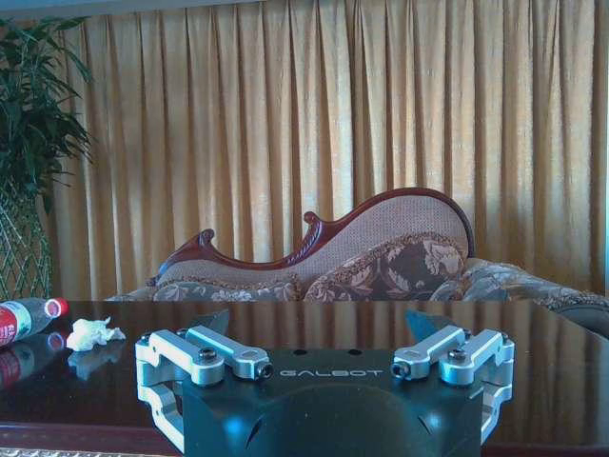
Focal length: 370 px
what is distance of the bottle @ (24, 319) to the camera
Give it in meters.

In camera coordinates, the bottle @ (24, 319) has a depth of 0.567 meters.

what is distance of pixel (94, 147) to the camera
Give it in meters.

In camera coordinates, pixel (94, 147) has a depth of 2.611 meters.

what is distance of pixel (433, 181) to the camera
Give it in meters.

In camera coordinates, pixel (433, 181) has a depth of 2.426 meters.

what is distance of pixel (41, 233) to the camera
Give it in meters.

In camera coordinates, pixel (41, 233) has a depth of 2.046 meters.

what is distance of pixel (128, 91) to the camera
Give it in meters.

In camera coordinates, pixel (128, 91) has a depth of 2.561 meters.

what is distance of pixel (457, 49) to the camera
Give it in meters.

In camera coordinates, pixel (457, 49) has a depth of 2.352 meters.

